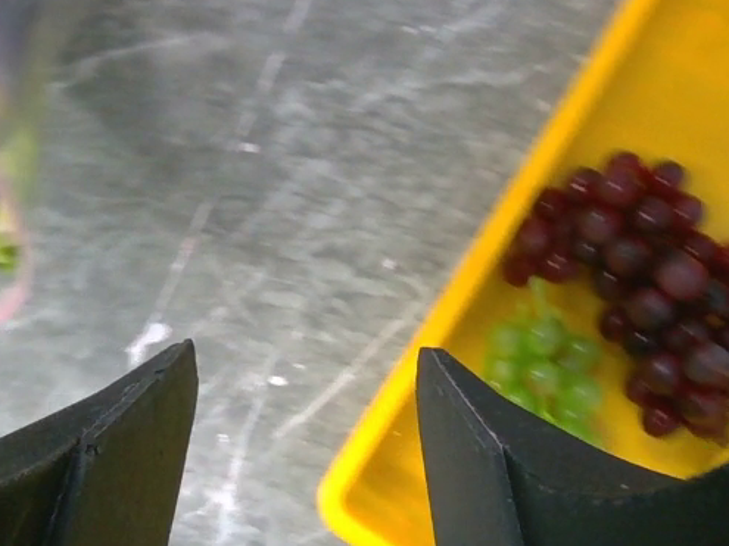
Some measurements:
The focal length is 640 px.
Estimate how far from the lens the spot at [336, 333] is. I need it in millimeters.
~376 mm

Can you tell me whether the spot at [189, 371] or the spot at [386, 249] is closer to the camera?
The spot at [189, 371]

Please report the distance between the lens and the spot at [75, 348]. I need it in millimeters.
~382 mm

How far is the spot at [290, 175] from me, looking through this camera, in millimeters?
~387 mm

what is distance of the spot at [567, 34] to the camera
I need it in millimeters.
~389 mm

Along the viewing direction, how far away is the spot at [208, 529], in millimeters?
~367 mm

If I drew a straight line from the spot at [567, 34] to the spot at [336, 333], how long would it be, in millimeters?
~226 mm

